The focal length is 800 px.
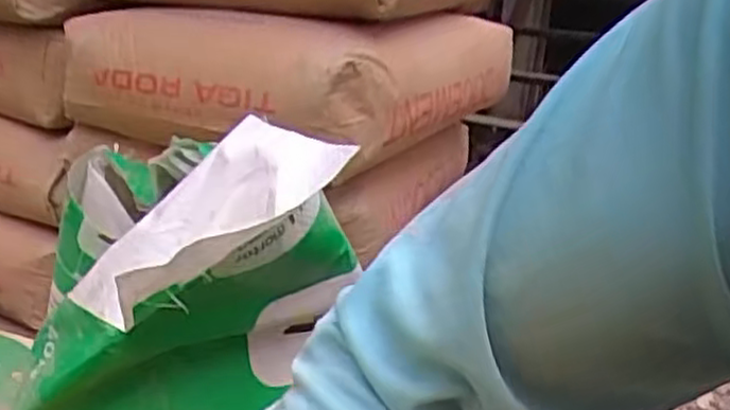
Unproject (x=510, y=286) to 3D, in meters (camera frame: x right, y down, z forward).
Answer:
(0.049, 0.027, 0.271)

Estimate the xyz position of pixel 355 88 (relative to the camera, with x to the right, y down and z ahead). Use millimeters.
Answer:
(-9, -118, 807)

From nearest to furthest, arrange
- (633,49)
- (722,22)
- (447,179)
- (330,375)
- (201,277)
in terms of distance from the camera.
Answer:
(722,22)
(633,49)
(330,375)
(201,277)
(447,179)

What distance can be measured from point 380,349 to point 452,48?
0.839 metres

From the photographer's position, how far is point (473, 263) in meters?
0.278

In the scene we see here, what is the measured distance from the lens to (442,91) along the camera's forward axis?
39.78 inches

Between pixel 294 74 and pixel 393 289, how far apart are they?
550 mm

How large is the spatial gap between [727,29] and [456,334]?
0.126m

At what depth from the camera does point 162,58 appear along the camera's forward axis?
2.813 feet

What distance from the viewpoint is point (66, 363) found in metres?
0.461

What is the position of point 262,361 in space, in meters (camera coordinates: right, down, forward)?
(-0.064, 0.099, 0.498)

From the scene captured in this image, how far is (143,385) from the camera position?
0.475 metres

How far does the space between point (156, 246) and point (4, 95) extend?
716 millimetres

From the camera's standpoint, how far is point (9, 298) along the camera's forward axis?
1059 millimetres

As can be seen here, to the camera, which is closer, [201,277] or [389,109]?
[201,277]

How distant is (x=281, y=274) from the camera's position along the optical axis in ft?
1.500

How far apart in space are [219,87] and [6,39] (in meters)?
0.381

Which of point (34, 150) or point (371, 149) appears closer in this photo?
point (371, 149)

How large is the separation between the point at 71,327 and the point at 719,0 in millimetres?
385

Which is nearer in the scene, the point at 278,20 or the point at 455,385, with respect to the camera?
the point at 455,385

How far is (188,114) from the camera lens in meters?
0.859

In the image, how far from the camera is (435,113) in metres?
1.009

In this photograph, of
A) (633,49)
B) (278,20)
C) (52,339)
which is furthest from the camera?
(278,20)
